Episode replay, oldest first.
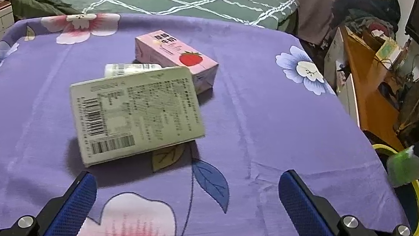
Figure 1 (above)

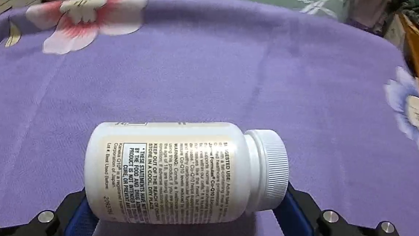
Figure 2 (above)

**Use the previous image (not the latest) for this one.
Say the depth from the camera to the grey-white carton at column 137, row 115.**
It's roughly 19.6 cm from the lens.

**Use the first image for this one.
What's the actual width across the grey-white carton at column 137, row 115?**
7.3 cm

